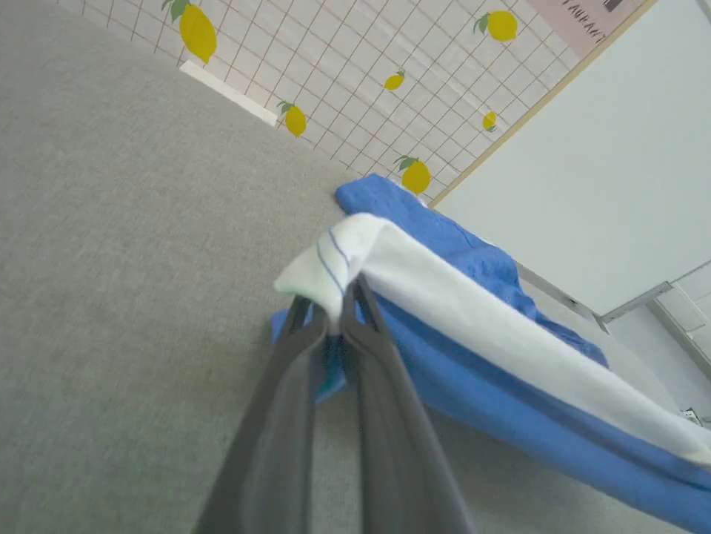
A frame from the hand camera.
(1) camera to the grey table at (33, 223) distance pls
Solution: Roughly 0.145 metres.
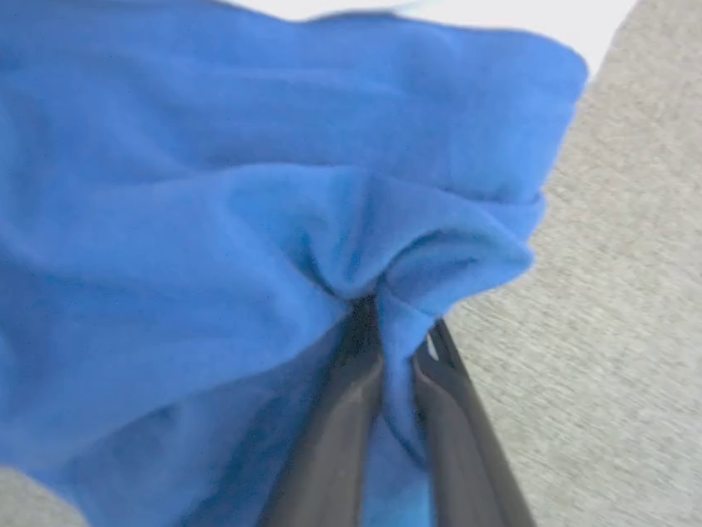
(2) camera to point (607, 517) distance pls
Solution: Roughly 0.117 metres.
